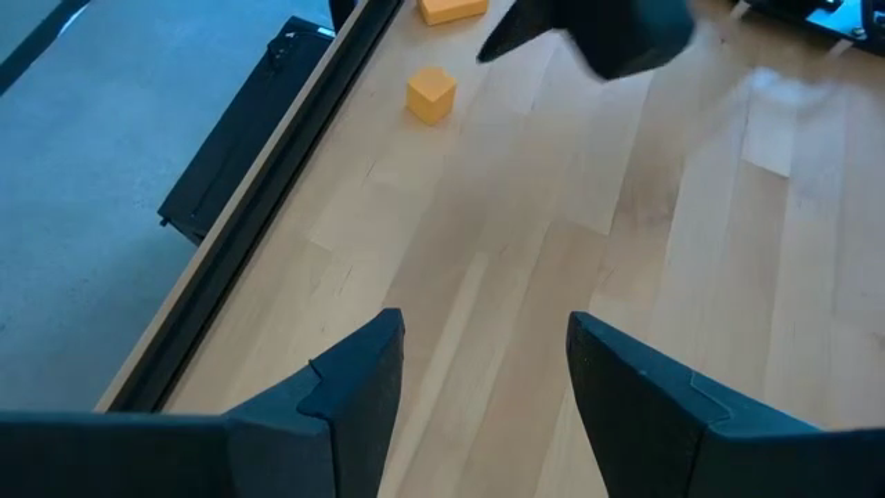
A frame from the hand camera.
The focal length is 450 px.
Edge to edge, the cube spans 3.8 cm.
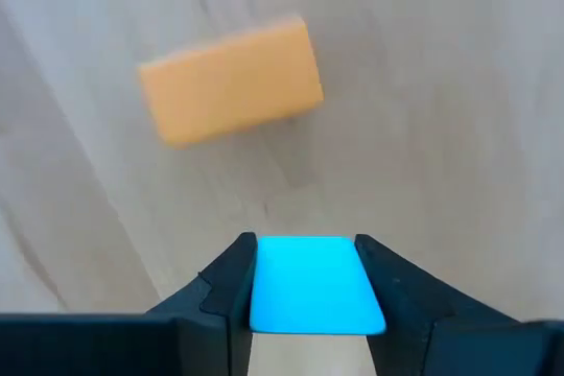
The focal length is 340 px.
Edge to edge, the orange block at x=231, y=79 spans 3.2 cm.
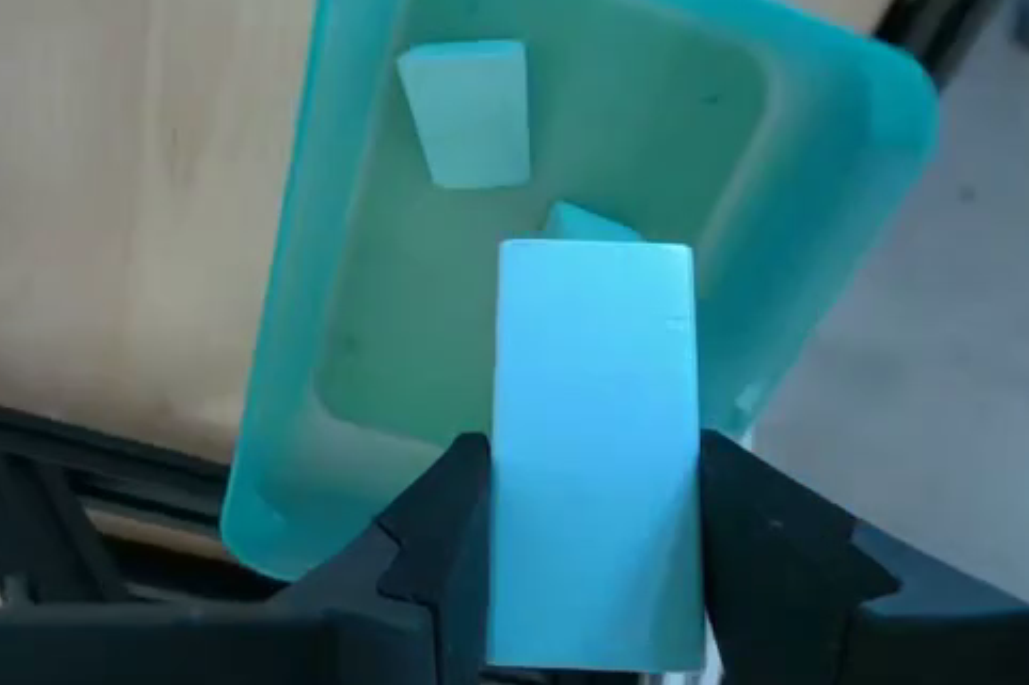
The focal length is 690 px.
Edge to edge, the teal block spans 2.8 cm.
